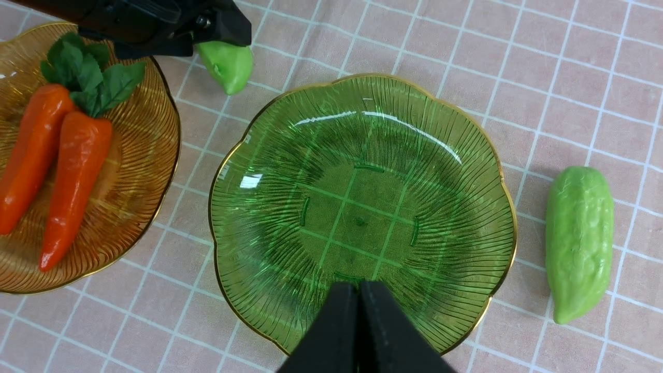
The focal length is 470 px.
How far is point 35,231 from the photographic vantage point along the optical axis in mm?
427

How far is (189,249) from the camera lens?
1.399ft

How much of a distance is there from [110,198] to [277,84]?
0.620ft

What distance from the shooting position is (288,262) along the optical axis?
16.32 inches

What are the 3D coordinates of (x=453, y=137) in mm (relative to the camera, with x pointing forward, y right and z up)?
(405, 96, 50)

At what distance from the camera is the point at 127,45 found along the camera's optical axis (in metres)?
0.357

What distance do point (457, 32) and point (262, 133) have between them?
217 millimetres

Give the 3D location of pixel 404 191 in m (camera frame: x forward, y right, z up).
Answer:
(0.426, 0.057, 0.003)

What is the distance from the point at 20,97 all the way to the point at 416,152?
39.2 cm

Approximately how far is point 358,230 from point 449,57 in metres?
0.191

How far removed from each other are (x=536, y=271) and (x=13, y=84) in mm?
522

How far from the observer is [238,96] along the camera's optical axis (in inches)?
18.06

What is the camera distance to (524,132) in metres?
0.434

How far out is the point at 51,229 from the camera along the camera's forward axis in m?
0.405

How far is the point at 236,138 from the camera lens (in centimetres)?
44.8

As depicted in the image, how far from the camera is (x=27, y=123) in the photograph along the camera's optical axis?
420 mm

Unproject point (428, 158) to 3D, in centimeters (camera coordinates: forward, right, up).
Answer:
(42.3, 7.8, 3.3)

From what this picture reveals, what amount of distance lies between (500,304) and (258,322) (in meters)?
0.202
